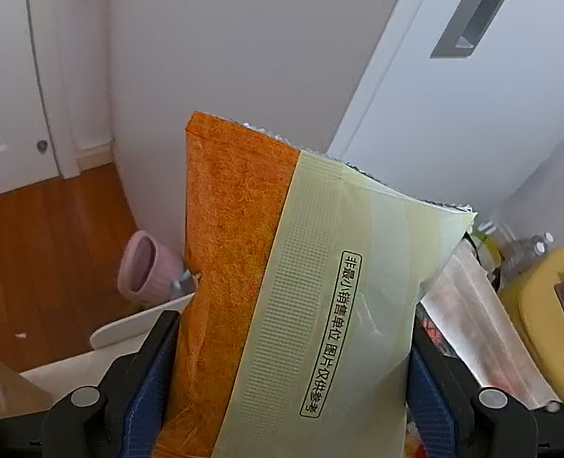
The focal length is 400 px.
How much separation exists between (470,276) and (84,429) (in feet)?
0.974

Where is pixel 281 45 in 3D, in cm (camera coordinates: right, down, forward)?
(-0.1, -12.8, 25.9)

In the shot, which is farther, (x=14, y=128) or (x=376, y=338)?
(x=14, y=128)

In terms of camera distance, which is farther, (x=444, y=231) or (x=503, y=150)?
(x=503, y=150)

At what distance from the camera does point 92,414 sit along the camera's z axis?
69 mm

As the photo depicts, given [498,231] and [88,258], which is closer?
[88,258]

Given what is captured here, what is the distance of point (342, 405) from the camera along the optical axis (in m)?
0.097

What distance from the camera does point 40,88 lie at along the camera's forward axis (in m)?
0.866

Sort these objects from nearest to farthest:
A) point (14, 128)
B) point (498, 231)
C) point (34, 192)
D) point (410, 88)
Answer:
point (410, 88)
point (14, 128)
point (34, 192)
point (498, 231)

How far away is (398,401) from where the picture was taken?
101mm

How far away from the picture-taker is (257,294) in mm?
96

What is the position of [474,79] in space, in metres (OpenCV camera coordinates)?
(0.150, -0.117, 0.273)

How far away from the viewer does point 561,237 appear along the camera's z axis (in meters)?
1.188

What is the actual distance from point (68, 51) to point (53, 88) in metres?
0.118

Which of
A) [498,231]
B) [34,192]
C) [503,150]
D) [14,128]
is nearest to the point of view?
[503,150]

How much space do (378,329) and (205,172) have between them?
60mm

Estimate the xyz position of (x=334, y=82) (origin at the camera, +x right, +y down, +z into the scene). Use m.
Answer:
(0.031, -0.087, 0.226)

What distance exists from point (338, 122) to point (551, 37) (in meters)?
0.256

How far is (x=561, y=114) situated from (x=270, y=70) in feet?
2.135

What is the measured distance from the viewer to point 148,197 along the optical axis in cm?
85.6

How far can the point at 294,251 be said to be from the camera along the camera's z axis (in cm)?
9.8

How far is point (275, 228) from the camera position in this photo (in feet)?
0.324

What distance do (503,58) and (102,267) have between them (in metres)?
1.065
